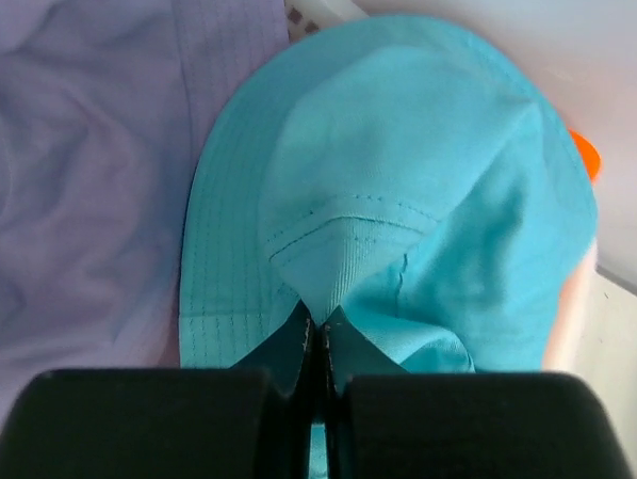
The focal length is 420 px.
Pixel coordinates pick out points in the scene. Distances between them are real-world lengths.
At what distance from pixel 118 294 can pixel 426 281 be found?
0.410ft

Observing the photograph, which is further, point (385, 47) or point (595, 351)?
point (595, 351)

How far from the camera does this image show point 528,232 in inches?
6.99

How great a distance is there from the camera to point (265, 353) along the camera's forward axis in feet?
0.293

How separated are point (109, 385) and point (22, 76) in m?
0.140

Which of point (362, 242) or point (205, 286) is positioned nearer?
point (362, 242)

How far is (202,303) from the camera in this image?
162 mm

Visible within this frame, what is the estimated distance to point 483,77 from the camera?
0.510 feet

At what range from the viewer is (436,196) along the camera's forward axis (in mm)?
137

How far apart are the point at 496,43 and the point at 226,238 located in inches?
6.83

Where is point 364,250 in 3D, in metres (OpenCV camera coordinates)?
(0.014, 0.003, 0.125)

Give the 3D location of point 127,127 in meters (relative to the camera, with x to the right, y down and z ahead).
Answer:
(-0.070, -0.041, 0.152)

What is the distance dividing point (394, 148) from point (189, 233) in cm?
8.9

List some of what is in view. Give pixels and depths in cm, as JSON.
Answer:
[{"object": "teal hat", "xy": [404, 203], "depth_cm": 13.2}]

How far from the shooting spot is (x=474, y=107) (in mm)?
147

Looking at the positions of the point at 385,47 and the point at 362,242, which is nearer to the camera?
the point at 362,242

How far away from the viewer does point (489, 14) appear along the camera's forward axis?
20.2cm

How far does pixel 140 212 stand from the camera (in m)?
0.159
